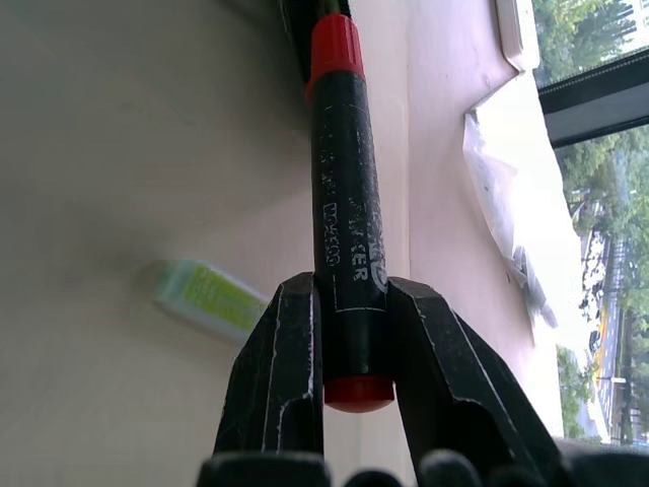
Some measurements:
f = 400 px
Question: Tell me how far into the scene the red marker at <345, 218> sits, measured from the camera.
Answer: 9.6 centimetres

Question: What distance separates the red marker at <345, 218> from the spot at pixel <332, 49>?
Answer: 6.0 centimetres

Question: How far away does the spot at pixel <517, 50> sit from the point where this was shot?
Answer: 49.7 centimetres

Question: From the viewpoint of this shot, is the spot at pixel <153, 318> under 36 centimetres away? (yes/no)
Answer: yes

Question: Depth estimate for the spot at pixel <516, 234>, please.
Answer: 39.5 centimetres

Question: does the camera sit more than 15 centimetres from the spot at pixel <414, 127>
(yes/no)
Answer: yes

